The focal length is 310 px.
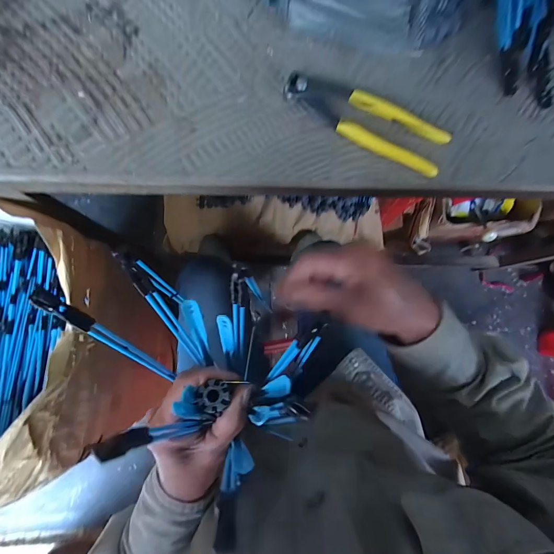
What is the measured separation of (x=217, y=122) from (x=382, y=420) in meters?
0.385

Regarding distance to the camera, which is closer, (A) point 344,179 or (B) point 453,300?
(A) point 344,179

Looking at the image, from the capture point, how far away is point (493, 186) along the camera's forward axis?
12.45 inches

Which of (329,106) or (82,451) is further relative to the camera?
(82,451)

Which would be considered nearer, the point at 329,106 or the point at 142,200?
the point at 329,106

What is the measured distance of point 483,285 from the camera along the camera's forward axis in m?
1.064

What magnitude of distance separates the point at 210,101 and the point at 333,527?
353 millimetres

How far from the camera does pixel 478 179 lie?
1.033ft

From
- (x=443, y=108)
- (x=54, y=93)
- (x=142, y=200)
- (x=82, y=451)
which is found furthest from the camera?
(x=142, y=200)

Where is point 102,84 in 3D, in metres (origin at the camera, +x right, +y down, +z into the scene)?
(-0.163, -0.180, 0.288)

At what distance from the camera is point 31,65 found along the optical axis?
0.284 m

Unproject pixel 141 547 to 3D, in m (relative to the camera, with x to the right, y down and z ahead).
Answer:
(-0.106, 0.212, 0.241)

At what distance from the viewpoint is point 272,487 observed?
0.238 metres

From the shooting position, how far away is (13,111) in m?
0.276

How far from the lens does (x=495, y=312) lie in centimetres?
107.1

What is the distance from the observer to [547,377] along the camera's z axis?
1050mm

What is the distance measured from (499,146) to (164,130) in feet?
1.120

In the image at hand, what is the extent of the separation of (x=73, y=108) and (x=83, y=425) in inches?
17.06

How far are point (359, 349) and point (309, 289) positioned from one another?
0.847ft

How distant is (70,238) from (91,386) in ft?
0.750

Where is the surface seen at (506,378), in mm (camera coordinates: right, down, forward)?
(184, 82, 247)

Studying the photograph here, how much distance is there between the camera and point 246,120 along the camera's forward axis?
299mm

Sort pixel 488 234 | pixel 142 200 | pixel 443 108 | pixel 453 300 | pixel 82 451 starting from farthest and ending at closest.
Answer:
pixel 453 300, pixel 142 200, pixel 488 234, pixel 82 451, pixel 443 108
